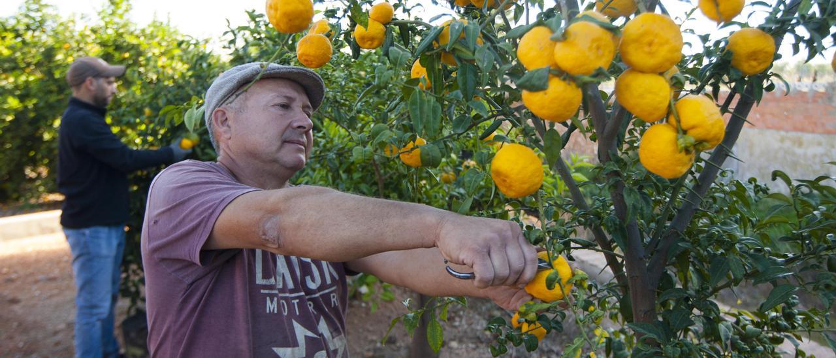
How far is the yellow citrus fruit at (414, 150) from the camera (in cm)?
125.9
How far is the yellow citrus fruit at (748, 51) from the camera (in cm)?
102.9
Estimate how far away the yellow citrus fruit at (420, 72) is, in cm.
125.0
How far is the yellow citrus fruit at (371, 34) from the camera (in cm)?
114.7
